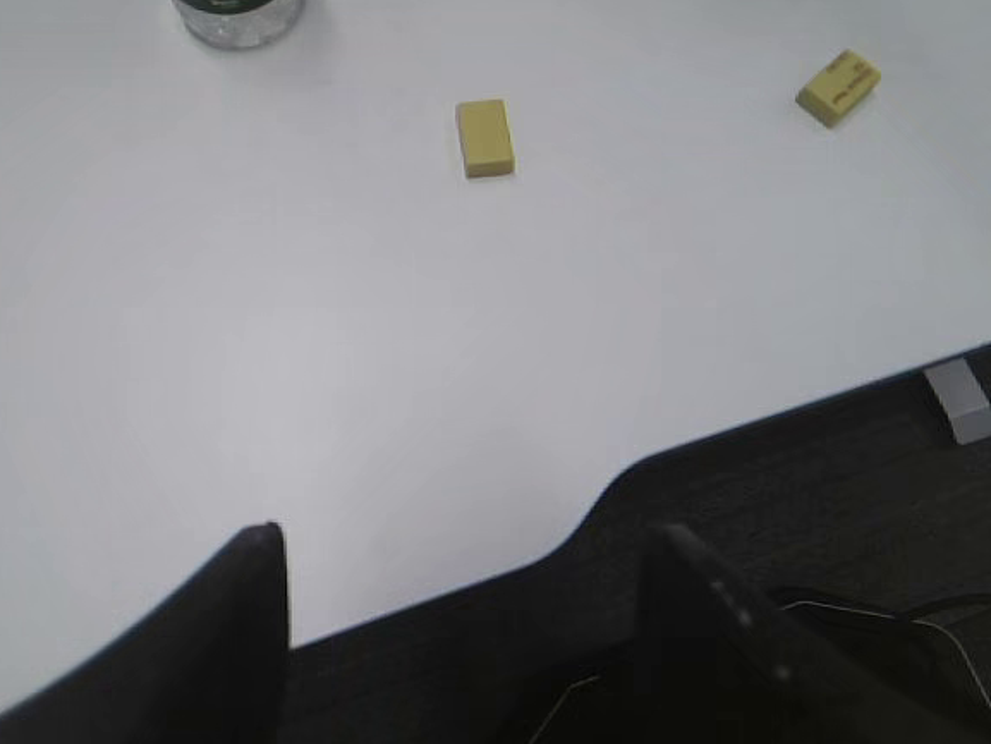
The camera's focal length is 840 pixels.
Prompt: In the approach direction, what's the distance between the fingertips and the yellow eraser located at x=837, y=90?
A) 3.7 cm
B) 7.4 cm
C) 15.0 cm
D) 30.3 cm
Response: D)

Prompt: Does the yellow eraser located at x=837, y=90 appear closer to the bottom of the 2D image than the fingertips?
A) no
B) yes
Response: A)

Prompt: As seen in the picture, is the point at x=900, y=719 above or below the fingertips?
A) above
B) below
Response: B)

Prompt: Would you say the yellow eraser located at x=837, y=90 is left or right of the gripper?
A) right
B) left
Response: A)

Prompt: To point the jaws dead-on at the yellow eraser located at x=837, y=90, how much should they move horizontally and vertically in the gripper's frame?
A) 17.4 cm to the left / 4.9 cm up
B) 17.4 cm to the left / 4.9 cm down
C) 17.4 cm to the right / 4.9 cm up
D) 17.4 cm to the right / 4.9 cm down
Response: C)

